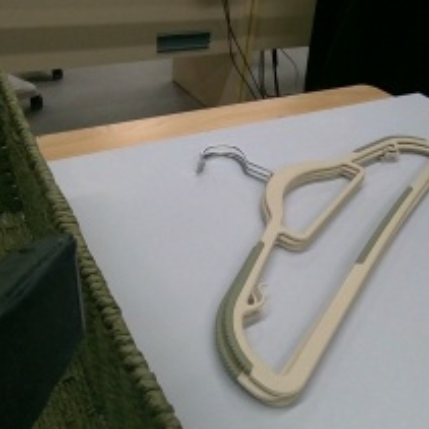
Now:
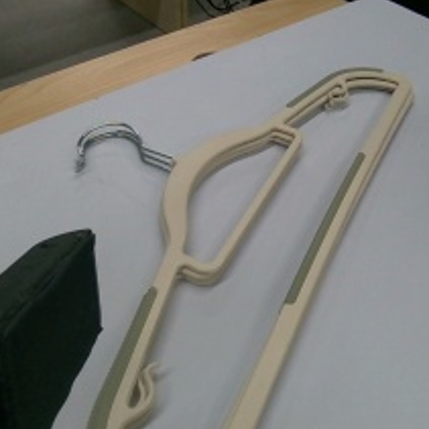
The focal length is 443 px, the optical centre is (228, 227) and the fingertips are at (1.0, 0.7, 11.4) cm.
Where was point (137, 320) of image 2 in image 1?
[251, 258]
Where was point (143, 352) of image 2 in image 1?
[255, 277]
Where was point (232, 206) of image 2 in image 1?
[313, 207]
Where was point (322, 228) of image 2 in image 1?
[381, 226]
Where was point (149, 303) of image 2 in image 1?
[258, 250]
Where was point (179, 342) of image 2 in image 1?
[279, 278]
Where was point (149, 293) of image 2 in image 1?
[258, 245]
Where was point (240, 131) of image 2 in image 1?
[321, 162]
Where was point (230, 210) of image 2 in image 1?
[312, 209]
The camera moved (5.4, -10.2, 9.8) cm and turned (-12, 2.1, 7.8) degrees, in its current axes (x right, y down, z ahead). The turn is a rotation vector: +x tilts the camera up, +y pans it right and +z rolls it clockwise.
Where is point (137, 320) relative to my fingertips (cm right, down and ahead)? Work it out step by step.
Same point in image 1: (251, 258)
Lens distortion: small
Corrected for the turn = (251, 258) rotated by (12, -2.1, -7.8) degrees = (233, 163)
Shift in y = 163 − 320 = -157 px
Pixels from centre = 163 − 227 = -64 px
Depth = (focal length × move down − pixels from centre × move ahead) ÷ shift = (443 × (-10.2) − (-64) × 9.8) ÷ (-157) = (-4518.6 − (-627.2)) ÷ (-157) = -3891.4 ÷ (-157) = 24.8 cm
Right of the camera = (x − centre x) × depth ÷ focal length = (137 − 228) × 24.8 ÷ 443 = -5.1 cm
Down from the camera = (y − centre y) × depth ÷ focal length = (320 − 227) × 24.8 ÷ 443 = 5.2 cm
From the fingertips = (right, down, depth) − fingertips = (-5.1, 5.2, 24.8) − (1.0, 0.7, 11.4) = (-6.1, 4.5, 13.4) cm
Between the fingers? no
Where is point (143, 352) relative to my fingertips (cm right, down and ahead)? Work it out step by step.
Same point in image 1: (255, 277)
Lens distortion: small
Corrected for the turn = (255, 277) rotated by (12, -2.1, -7.8) degrees = (239, 181)
Shift in y = 181 − 352 = -171 px
Pixels from centre = 181 − 227 = -46 px
Depth = (focal length × move down − pixels from centre × move ahead) ÷ shift = (443 × (-10.2) − (-46) × 9.8) ÷ (-171) = (-4518.6 − (-450.8)) ÷ (-171) = -4067.8 ÷ (-171) = 23.8 cm
Right of the camera = (x − centre x) × depth ÷ focal length = (143 − 228) × 23.8 ÷ 443 = -4.6 cm
Down from the camera = (y − centre y) × depth ÷ focal length = (352 − 227) × 23.8 ÷ 443 = 6.7 cm
From the fingertips = (right, down, depth) − fingertips = (-4.6, 6.7, 23.8) − (1.0, 0.7, 11.4) = (-5.6, 6.0, 12.4) cm
Between the fingers? no
